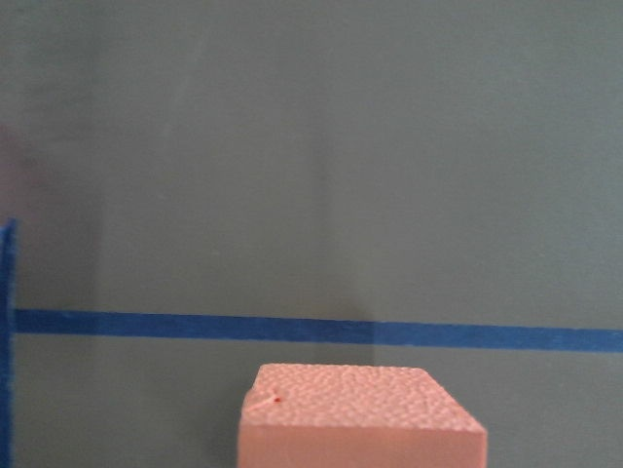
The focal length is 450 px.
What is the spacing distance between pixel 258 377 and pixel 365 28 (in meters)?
0.147

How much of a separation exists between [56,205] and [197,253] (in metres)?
0.059

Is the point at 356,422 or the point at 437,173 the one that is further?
the point at 437,173

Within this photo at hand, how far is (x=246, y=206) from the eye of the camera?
0.186 m

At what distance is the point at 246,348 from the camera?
190 mm

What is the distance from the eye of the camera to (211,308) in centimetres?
18.5

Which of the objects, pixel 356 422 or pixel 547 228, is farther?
pixel 547 228

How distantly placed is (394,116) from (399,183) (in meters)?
0.029

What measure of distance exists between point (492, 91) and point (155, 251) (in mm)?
157

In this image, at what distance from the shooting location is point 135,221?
7.22 inches

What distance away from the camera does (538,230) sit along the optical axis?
0.192 metres

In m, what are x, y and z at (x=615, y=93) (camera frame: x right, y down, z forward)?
(0.133, -0.063, 0.197)

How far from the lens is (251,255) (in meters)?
0.185

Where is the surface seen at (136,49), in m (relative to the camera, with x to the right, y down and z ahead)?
(-0.072, -0.077, 0.186)

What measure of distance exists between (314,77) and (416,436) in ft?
0.463

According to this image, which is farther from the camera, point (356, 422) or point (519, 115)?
point (519, 115)

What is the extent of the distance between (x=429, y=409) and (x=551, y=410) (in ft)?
0.311

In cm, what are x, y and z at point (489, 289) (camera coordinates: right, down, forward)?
(7.5, 2.2, 19.1)

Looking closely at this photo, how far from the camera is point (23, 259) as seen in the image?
183 millimetres

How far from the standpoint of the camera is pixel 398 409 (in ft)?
0.435

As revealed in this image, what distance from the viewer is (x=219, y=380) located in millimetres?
189
